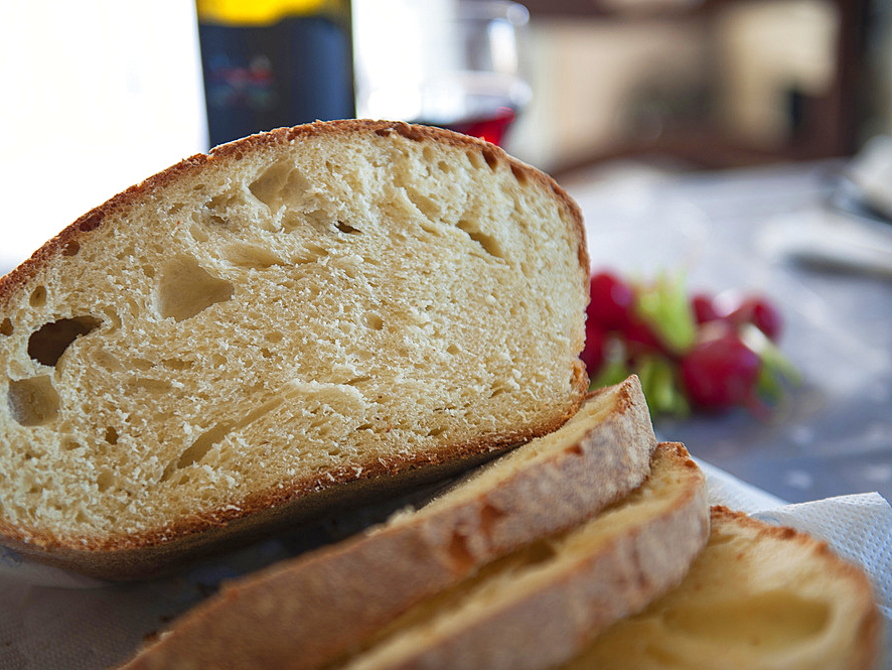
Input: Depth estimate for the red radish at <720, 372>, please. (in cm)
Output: Close to 57.0 centimeters.
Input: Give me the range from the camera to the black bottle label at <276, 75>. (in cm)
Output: The depth is 58.2 centimeters.
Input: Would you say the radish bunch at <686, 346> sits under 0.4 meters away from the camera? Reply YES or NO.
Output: NO.
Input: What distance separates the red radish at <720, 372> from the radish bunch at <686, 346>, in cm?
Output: Roughly 3.4 centimeters in a straight line.
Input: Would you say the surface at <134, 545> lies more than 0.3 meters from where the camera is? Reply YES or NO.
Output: YES.
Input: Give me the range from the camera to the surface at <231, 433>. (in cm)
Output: Around 42.1 centimeters.
